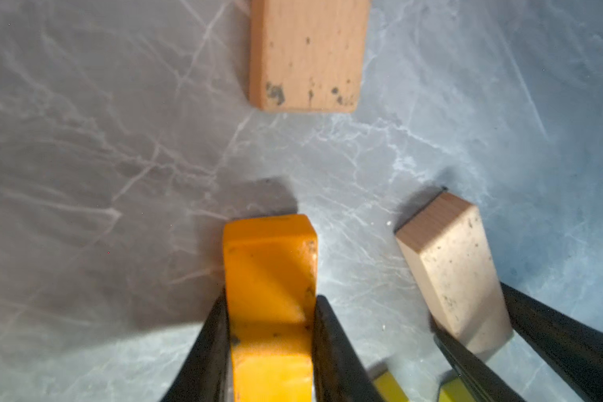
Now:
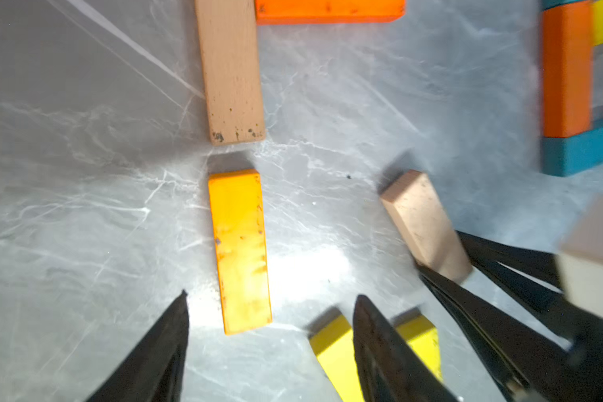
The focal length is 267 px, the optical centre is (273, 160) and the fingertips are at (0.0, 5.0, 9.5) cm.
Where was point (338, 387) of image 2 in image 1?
out of view
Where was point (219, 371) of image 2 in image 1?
out of view
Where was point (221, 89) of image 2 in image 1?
out of view
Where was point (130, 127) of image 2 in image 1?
[91, 45]
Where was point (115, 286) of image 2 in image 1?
[47, 338]
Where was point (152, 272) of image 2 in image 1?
[118, 316]
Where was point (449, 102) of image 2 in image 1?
[592, 96]
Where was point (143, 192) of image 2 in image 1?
[110, 179]
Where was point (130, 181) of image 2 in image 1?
[86, 157]
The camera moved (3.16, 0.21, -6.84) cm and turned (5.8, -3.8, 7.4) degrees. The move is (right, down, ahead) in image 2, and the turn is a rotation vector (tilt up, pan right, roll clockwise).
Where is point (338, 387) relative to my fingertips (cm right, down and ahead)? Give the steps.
Same point in image 1: out of view, so can't triangulate
Depth by eye ≈ 17.8 cm
Right of the camera ≈ 4.4 cm
Down from the camera ≈ 14.2 cm
From the fingertips = (right, down, depth) - fingertips = (4.4, 14.2, 17.8) - (0.0, 5.0, 9.5) = (4.4, 9.2, 8.3) cm
Between the fingers? no
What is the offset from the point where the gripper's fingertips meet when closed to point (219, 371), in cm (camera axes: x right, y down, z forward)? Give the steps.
Same point in image 1: out of view, so can't triangulate
Depth by eye ≈ 17.1 cm
Right of the camera ≈ -3.4 cm
Down from the camera ≈ 12.7 cm
From the fingertips = (right, down, depth) - fingertips = (-3.4, 12.7, 17.1) - (0.0, 5.0, 9.5) = (-3.4, 7.7, 7.6) cm
Between the fingers? no
